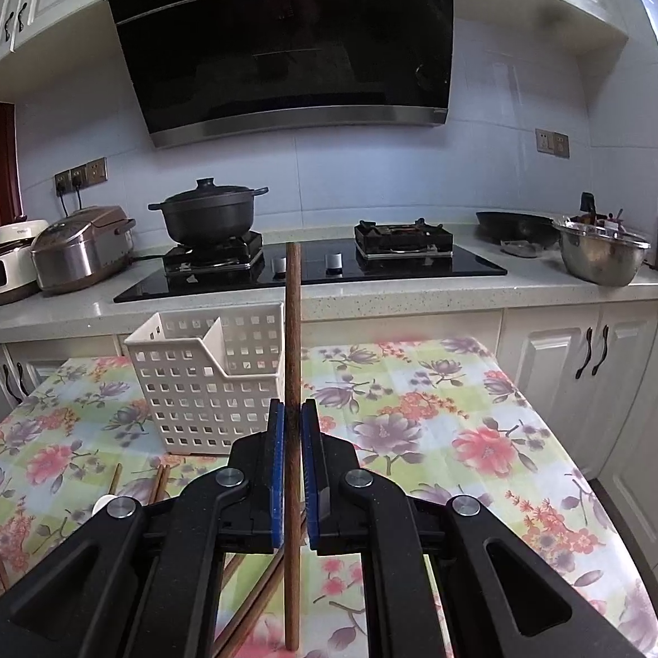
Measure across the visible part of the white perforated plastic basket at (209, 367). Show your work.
Real size ~ 16.2 cm
Opposite edges: (202, 309), (212, 454)
Size in pixels = sqrt((212 - 202)**2 + (454 - 309)**2) = 145 px
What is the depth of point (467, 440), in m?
0.334
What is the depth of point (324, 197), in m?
1.043
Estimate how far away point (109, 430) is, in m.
0.414
